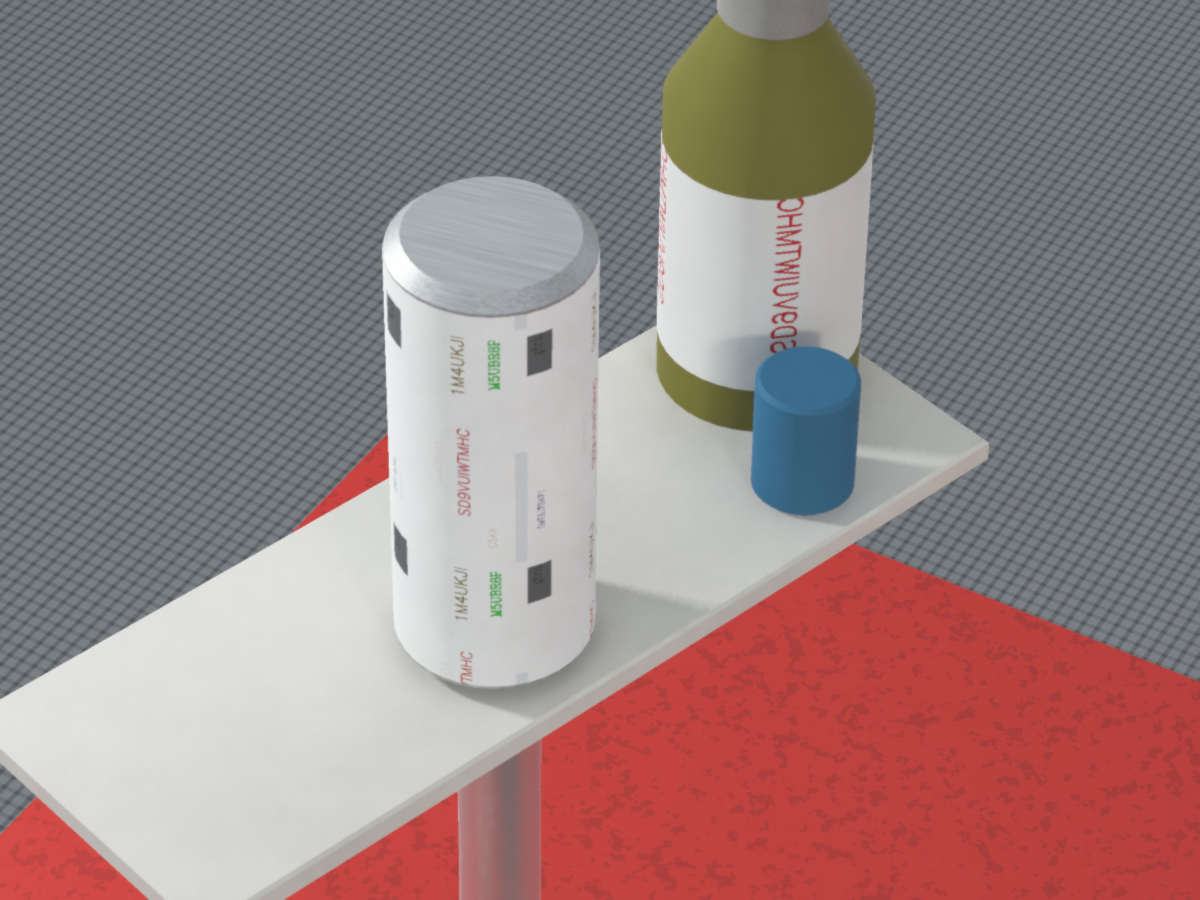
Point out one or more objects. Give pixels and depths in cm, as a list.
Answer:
- cylinder (805, 430): 111.9 cm

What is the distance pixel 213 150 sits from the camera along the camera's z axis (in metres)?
2.83

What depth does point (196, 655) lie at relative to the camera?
1.10 meters

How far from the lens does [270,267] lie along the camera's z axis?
8.960 feet

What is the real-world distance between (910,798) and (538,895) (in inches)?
10.09

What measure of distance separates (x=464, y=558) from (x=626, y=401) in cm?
13.5

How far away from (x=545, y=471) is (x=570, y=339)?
39mm

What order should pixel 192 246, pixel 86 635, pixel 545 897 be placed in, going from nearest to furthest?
pixel 545 897 < pixel 86 635 < pixel 192 246

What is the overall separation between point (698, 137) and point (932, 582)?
429 millimetres

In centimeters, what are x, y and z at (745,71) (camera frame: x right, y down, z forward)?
(3.8, -10.0, 110.0)

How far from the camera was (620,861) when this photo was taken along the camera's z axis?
1.40 meters

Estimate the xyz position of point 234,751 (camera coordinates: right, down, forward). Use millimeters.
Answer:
(-94, 77, 1071)

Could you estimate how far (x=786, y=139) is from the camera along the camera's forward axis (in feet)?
3.62

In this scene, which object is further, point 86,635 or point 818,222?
point 86,635

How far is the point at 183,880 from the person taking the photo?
103.7 cm

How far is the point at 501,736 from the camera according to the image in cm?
107.6

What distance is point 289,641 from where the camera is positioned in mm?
1102

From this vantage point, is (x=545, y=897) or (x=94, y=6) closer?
(x=545, y=897)
